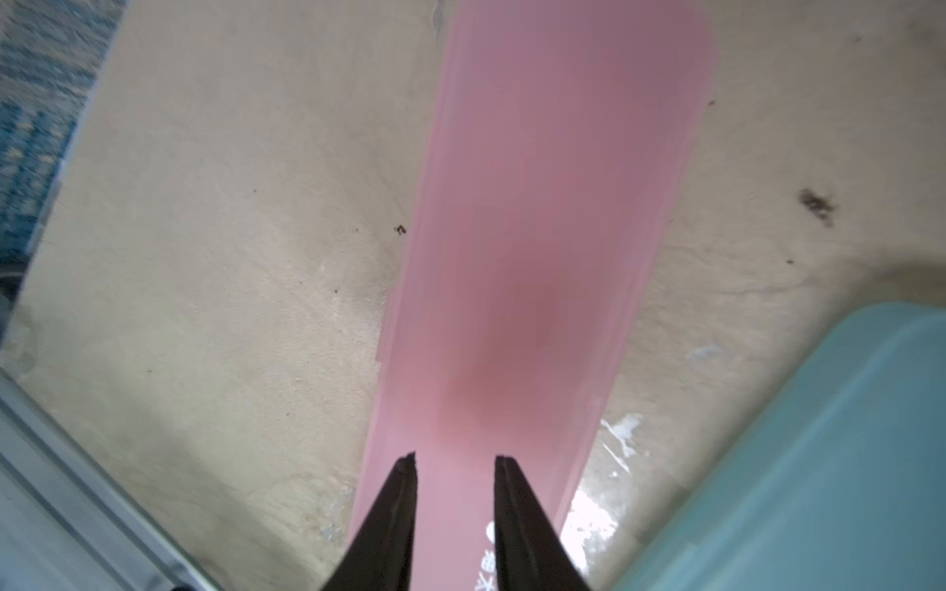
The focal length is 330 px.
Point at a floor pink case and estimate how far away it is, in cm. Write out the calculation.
Pixel: (576, 82)
Endpoints: (404, 261), (634, 315)
Span in pixels = √((634 - 404)² + (315 - 261)²) = 236 px
Real span ≈ 8.4 cm
Distance = focal length × real span / span in pixels = 330 × 8.4 / 236 = 11.7 cm
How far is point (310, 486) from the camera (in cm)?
14.9
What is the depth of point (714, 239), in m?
0.106
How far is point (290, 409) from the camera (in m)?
0.146
